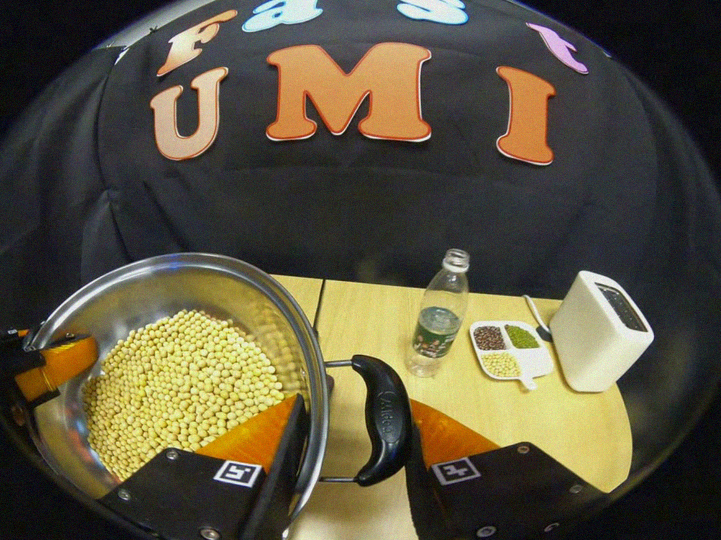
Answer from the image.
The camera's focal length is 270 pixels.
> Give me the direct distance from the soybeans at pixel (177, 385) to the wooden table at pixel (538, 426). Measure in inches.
18.2
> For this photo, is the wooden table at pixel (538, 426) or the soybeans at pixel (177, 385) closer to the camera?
soybeans
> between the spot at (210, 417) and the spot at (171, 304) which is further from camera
spot at (171, 304)
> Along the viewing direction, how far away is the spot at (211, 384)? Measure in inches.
6.2
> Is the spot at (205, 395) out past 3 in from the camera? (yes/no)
yes
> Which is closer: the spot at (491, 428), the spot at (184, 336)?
spot at (184, 336)
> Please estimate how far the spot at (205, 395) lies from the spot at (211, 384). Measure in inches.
0.4
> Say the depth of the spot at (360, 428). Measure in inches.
11.8
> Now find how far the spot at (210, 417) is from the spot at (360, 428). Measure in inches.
9.2
